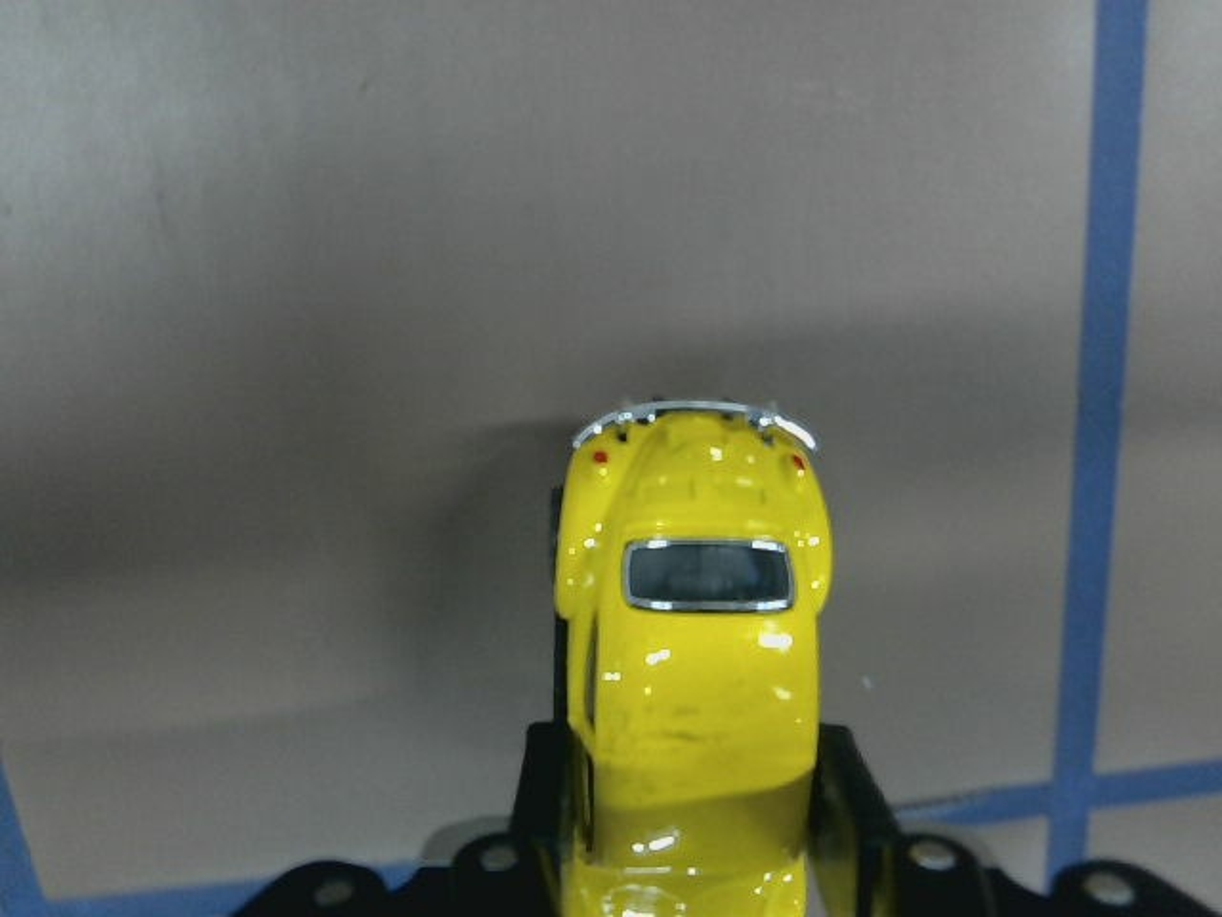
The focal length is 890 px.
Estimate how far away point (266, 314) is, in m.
0.169
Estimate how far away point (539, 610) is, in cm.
19.0
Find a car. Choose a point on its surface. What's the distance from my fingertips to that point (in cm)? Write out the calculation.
Where the fingertips would meet: pixel (684, 779), depth ~ 16.0 cm
Car: pixel (697, 629), depth ~ 13.3 cm
Forward = object depth - fingertip depth = 13.3 - 16.0 = -2.7 cm
Right of the fingertips ~ 0.0 cm
Down from the fingertips ~ -3.2 cm
Distance = sqrt(forward**2 + right**2 + down**2) = sqrt((-2.7)**2 + 0.0**2 + (-3.2)**2) = 4.2 cm
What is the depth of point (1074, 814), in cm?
21.5
